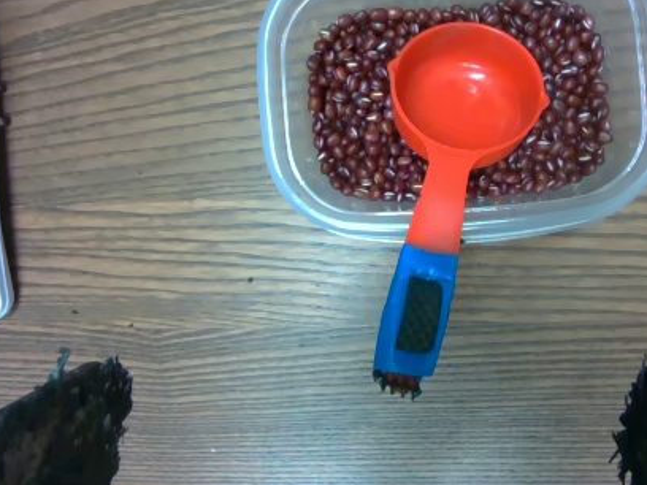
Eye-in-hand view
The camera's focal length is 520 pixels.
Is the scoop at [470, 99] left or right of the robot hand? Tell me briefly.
Hmm, right.
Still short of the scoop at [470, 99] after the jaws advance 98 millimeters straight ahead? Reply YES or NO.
YES.
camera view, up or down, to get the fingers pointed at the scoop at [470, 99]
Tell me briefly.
Needs to go up.
